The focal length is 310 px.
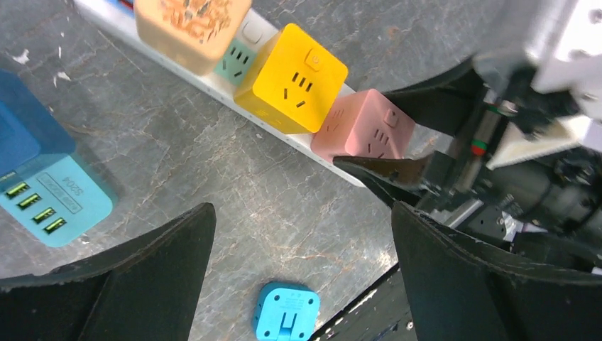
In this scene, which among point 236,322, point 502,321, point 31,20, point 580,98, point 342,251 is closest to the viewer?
point 502,321

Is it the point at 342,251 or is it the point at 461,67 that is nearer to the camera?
the point at 461,67

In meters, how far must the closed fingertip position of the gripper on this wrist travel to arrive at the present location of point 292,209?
0.17

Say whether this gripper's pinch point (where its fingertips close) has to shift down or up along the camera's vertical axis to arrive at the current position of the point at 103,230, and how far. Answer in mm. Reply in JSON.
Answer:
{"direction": "down", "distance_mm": 29}

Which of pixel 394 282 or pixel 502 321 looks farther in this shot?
pixel 394 282

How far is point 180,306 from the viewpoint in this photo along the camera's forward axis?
10.7 cm

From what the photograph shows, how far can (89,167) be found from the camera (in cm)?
23.1

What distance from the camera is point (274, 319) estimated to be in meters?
0.30

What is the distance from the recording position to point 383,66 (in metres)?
0.36

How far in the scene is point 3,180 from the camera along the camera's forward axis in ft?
0.52

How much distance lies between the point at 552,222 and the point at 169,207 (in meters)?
0.28

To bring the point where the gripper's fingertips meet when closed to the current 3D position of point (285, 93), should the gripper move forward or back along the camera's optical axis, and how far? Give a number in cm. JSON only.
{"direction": "forward", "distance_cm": 6.7}

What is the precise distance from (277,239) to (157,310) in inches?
8.98

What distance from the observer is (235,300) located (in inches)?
11.81

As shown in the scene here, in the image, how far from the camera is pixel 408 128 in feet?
0.89

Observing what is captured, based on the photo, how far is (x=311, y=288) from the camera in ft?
1.11

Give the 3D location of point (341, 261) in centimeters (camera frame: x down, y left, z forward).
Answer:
(10.3, -4.2, 35.5)

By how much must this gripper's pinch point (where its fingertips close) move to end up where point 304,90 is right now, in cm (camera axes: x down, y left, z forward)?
(-7.7, -0.1, 7.2)

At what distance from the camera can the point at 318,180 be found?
1.096ft

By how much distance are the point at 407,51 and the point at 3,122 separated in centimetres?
38.1

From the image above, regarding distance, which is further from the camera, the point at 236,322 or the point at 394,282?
the point at 394,282

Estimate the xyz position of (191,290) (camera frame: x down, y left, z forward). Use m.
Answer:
(0.046, 0.044, 0.117)

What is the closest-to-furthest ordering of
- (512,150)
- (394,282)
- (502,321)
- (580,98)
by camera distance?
(502,321) → (580,98) → (512,150) → (394,282)

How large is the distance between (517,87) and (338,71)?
0.442 ft

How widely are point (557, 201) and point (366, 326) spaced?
0.28 m

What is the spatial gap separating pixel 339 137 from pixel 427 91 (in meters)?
0.08

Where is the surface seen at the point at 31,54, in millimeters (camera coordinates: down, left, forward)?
(-84, 198, 219)
